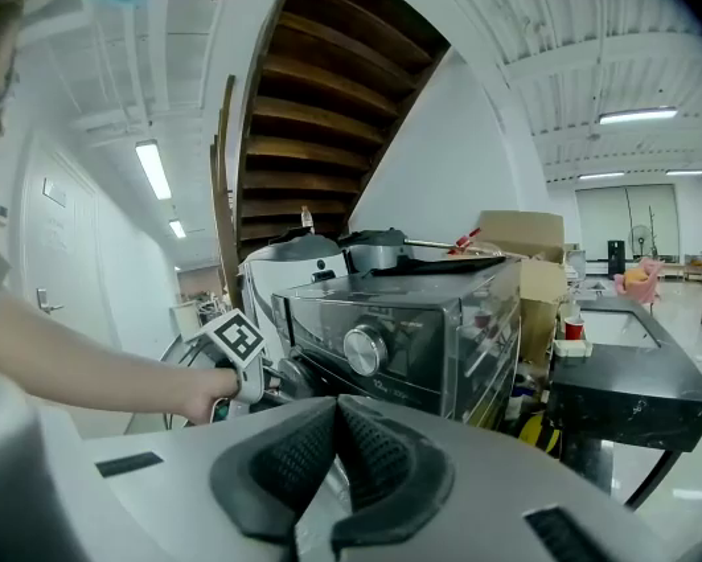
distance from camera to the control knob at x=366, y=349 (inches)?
9.2 inches

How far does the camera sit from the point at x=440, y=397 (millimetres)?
183 millimetres

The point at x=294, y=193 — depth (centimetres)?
170.9 centimetres

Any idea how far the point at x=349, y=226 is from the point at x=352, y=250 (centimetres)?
87.0 centimetres

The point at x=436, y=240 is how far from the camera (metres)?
1.620 metres

